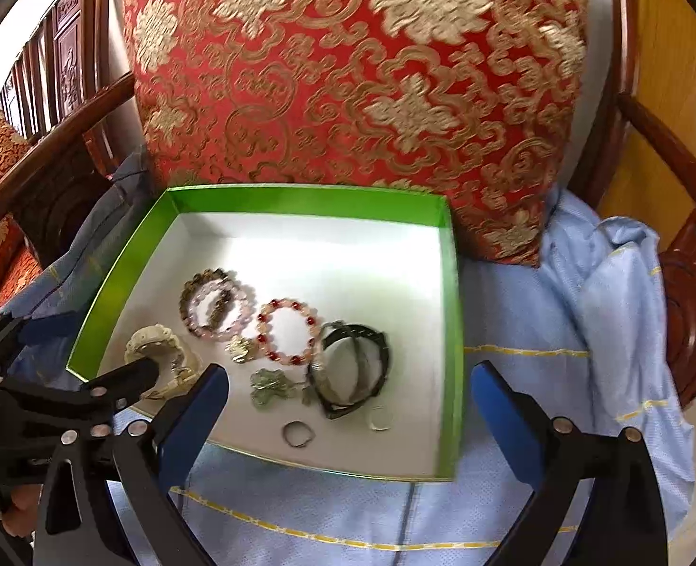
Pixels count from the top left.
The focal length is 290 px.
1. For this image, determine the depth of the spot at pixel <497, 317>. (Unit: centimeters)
23.5 centimeters
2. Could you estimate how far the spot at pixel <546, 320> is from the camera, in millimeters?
226 millimeters
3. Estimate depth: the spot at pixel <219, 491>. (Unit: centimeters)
16.2 centimeters
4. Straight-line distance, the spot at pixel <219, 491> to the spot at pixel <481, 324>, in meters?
0.253 meters
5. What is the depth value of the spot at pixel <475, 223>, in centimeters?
22.6 centimeters
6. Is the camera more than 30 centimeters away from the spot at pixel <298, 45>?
no
